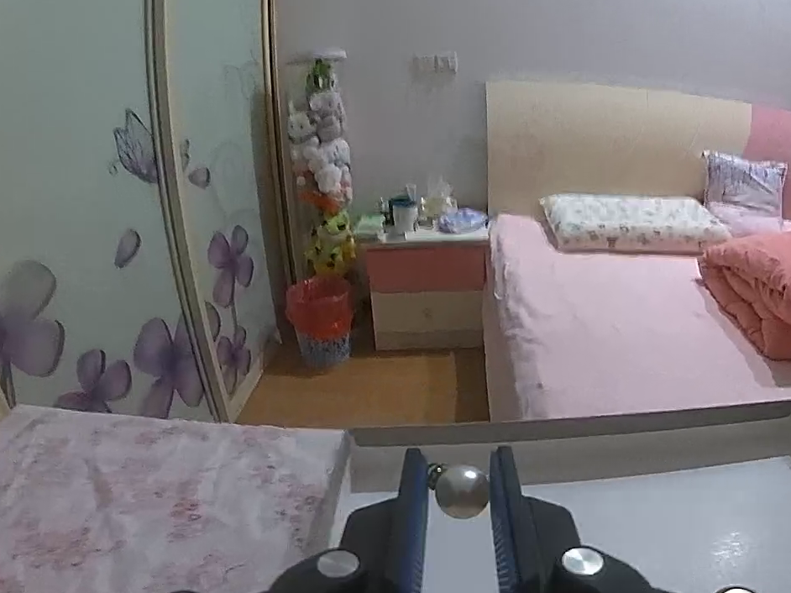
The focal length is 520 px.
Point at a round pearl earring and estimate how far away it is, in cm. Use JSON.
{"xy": [462, 490], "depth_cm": 12.4}
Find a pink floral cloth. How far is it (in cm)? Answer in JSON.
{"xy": [41, 546], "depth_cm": 23.2}
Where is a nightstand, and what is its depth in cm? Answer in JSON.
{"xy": [422, 295], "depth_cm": 190.5}
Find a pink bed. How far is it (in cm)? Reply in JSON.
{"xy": [629, 327], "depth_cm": 120.1}
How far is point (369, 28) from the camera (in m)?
1.78
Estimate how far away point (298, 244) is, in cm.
206.9
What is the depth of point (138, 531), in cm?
26.0
